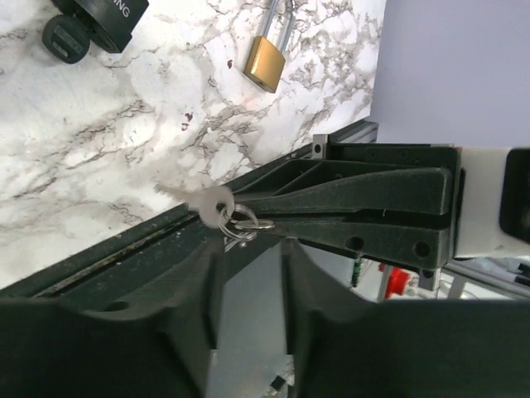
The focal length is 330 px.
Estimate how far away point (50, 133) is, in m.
0.238
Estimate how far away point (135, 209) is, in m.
0.318
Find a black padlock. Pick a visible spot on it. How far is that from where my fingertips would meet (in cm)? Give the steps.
Where the fingertips would meet: at (253, 244), depth ≈ 14.9 cm
Black padlock: at (103, 21), depth ≈ 21.7 cm
Ahead = object depth - fingertip depth = 21.7 - 14.9 = 6.8 cm
Right of the fingertips ≈ -10.4 cm
Down from the fingertips ≈ -14.2 cm
Straight-line distance = √(ahead² + right² + down²) = √(6.8² + (-10.4)² + (-14.2)²) = 18.9 cm
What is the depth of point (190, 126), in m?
0.340
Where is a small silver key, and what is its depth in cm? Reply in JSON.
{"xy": [203, 201], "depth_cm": 17.1}
